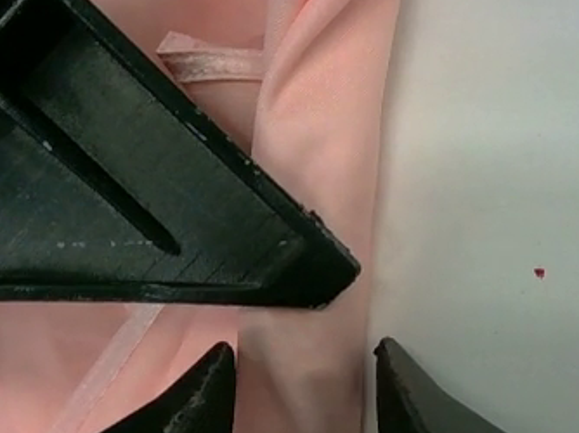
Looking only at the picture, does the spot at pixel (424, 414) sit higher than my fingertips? no
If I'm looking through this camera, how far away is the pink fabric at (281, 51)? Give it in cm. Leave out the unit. 14.7
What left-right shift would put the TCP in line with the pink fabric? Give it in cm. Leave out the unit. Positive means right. -0.4
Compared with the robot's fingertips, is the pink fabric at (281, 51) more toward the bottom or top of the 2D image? top
